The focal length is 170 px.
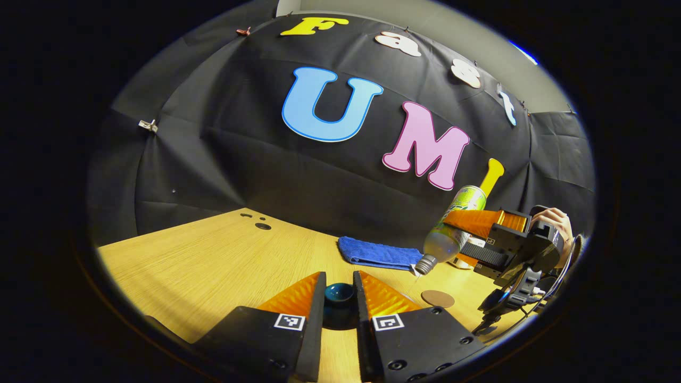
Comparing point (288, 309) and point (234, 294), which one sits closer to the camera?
point (288, 309)

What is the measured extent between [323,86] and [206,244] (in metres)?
0.67

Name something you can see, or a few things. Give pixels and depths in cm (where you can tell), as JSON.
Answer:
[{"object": "wooden table", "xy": [213, 266], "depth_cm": 20.7}, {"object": "dark lid", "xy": [339, 296], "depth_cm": 10.5}, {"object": "grey room wall", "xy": [479, 32]}]

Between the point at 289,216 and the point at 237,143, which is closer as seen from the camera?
the point at 237,143

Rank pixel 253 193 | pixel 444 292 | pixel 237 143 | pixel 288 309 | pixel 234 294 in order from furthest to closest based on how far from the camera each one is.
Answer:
pixel 253 193 → pixel 237 143 → pixel 444 292 → pixel 234 294 → pixel 288 309

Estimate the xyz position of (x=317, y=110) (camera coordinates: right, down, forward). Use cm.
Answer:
(-9.7, -34.9, 54.8)

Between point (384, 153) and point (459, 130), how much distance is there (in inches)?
17.04

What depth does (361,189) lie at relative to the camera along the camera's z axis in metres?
0.65

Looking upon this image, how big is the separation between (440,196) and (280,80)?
0.86 meters

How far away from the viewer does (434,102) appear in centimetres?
60.6

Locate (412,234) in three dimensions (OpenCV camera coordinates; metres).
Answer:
(0.304, 0.199, 0.708)

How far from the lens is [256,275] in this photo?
0.25 meters

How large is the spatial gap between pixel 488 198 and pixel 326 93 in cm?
98.6

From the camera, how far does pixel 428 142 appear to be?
0.63 meters

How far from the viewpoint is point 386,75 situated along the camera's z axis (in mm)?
548

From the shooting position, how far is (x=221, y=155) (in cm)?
53.1

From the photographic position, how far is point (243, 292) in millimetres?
184

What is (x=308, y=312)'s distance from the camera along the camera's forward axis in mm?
69
